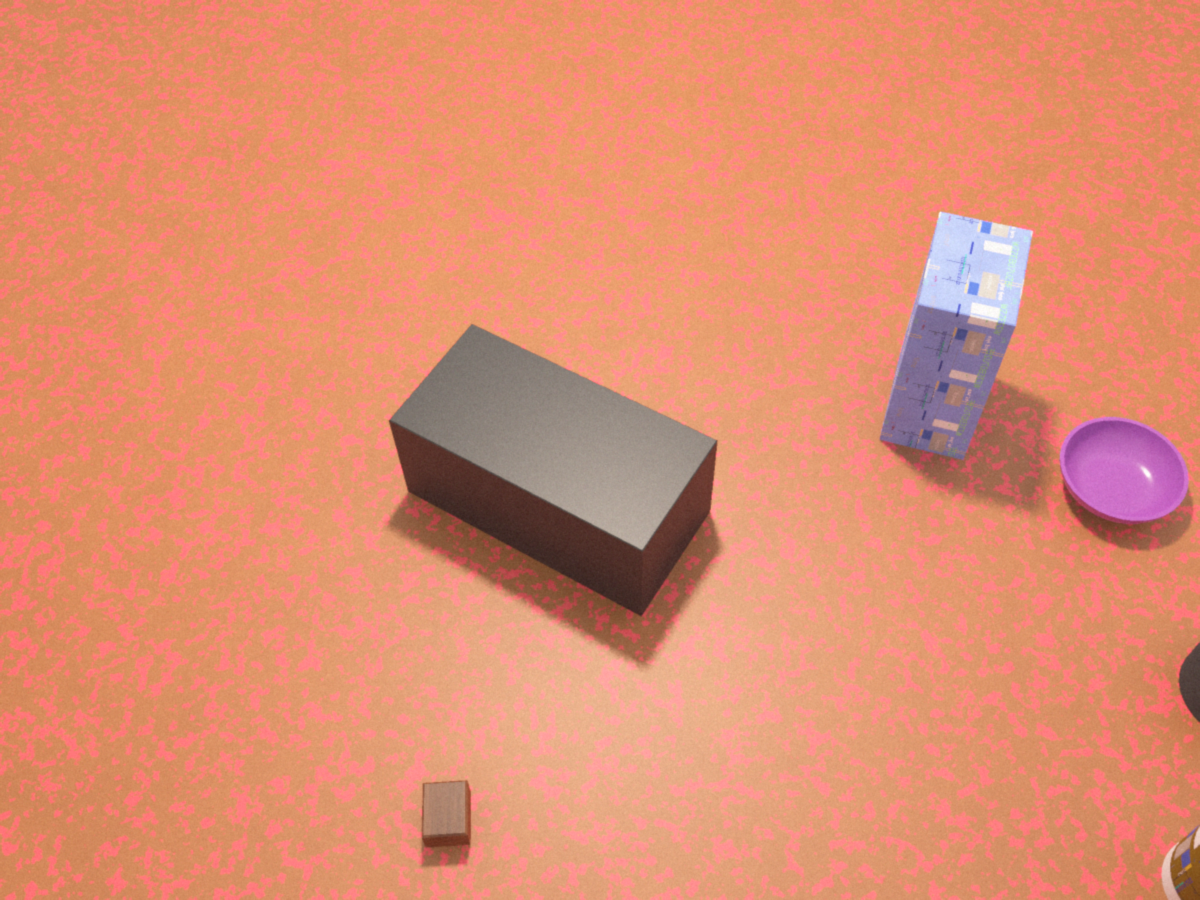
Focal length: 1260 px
Measured from the camera, point <608, 94> is 122.7 centimetres away.
The distance between the lens and the block at <446, 814> is 80.5 centimetres.
The real-world distance between the box at <556, 466> and the block at <446, 814> is approximately 24.1 centimetres.
The box at <556, 466> is at a depth of 86.6 centimetres.
The bowl at <1123, 470> sits 96.4 centimetres from the camera.
In camera coordinates, point <612, 381> has a depth of 102.8 centimetres.
